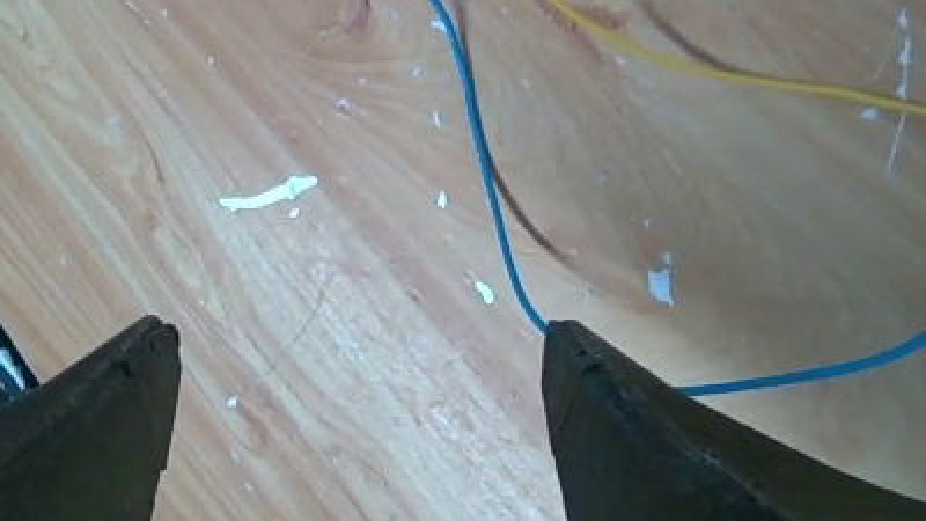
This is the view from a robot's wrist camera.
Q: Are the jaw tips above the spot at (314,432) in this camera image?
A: Yes.
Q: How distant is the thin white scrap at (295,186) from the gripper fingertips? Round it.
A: 0.11 m, roughly.
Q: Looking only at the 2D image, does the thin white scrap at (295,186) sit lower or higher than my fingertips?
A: In the 2D image, the thin white scrap at (295,186) appears higher than the fingertips.
